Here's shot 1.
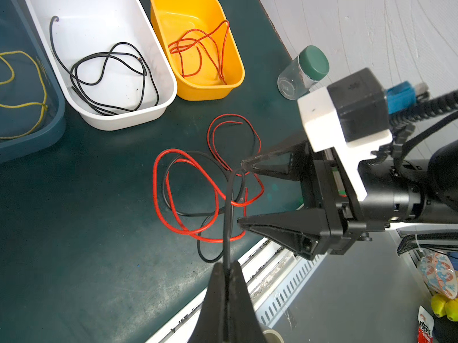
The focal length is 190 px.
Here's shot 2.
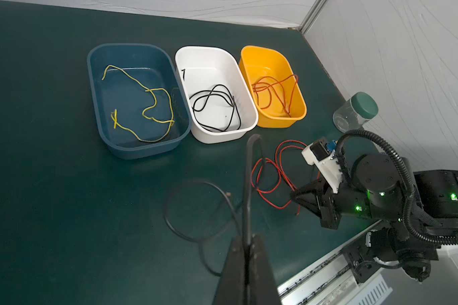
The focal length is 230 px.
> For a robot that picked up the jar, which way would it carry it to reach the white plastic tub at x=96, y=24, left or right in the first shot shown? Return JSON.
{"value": "left"}
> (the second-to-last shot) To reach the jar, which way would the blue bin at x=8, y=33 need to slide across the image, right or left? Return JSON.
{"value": "right"}
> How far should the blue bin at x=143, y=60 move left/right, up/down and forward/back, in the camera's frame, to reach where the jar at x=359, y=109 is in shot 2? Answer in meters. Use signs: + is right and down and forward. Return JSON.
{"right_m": 0.578, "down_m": 0.103, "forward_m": 0.110}
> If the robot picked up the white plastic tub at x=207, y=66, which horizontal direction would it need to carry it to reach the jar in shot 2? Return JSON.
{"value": "right"}
